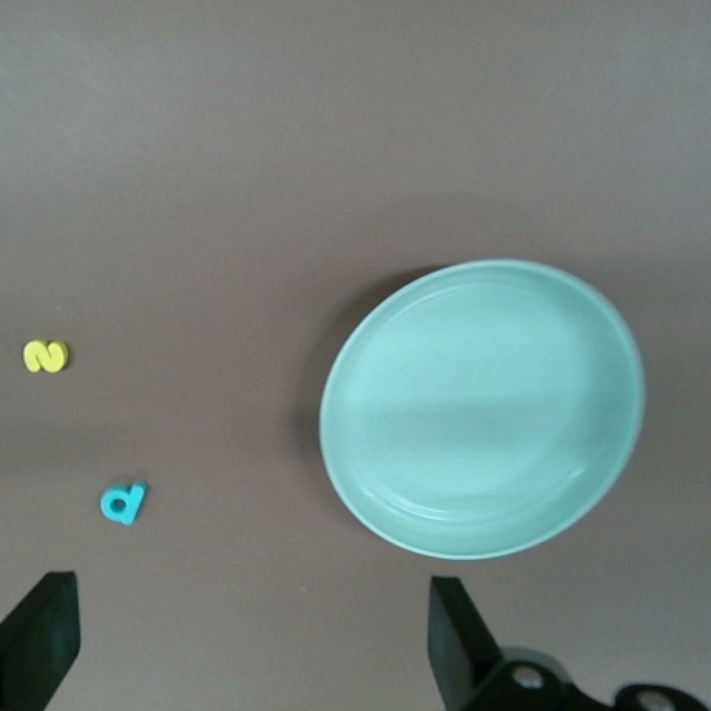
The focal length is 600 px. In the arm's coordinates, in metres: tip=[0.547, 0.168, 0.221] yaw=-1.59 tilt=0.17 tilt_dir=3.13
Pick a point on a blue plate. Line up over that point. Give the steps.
Blue plate: at (485, 397)
Spot straight below the gripper: (276, 365)
Gap right in the image ≈ 0.132 m
Gap up in the image ≈ -0.021 m
Image right, in the arm's axes = (cos(yaw), sin(yaw)) = (cos(-1.59), sin(-1.59)) = (-0.019, -1.000)
Image up, in the arm's axes = (-sin(yaw), cos(yaw)) = (1.000, -0.019)
Move = gap right · image right + gap up · image up = 0.132 · (-0.019, -1.000) + (-0.021) · (1.000, -0.019) = (-0.024, -0.132) m
New position = tip + move = (0.547, 0.168) + (-0.024, -0.132) = (0.523, 0.036) m
Length of the move = √((-0.024)² + (-0.132)²) = 0.134 m
Lined up to begin with (within 0.02 m)? 0.134 ≥ 0.02, so no
